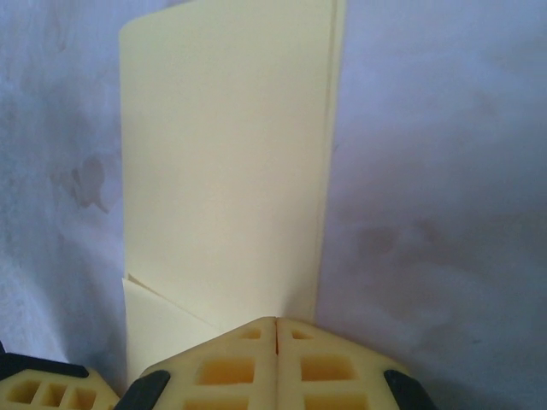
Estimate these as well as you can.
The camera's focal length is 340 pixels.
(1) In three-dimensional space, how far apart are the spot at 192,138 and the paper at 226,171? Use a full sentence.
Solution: Going straight from the spot at 192,138 to the paper at 226,171 covers 2.0 centimeters.
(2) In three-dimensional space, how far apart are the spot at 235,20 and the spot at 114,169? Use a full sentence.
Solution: Going straight from the spot at 235,20 to the spot at 114,169 covers 8.9 centimeters.
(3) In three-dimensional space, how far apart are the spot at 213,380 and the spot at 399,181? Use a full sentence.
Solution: Going straight from the spot at 213,380 to the spot at 399,181 covers 5.8 centimeters.
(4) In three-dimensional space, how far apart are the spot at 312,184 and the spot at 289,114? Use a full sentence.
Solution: Going straight from the spot at 312,184 to the spot at 289,114 covers 2.0 centimeters.
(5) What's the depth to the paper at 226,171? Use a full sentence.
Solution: In this image, the depth of the paper at 226,171 is roughly 10.4 centimeters.
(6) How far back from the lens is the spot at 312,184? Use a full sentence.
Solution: Relative to the camera, the spot at 312,184 sits at a depth of 8.4 centimeters.
